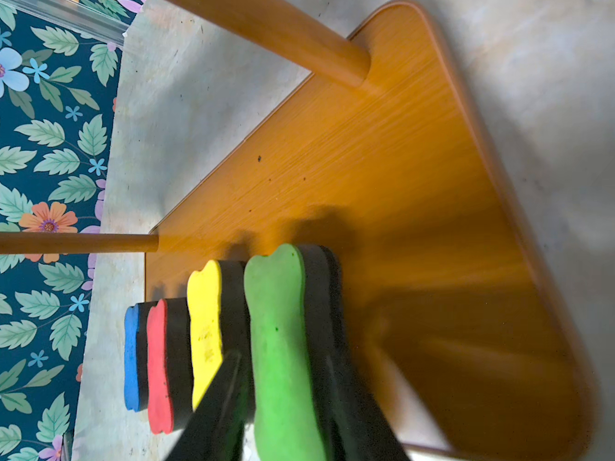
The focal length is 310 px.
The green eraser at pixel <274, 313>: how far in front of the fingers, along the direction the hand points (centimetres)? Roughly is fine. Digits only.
2
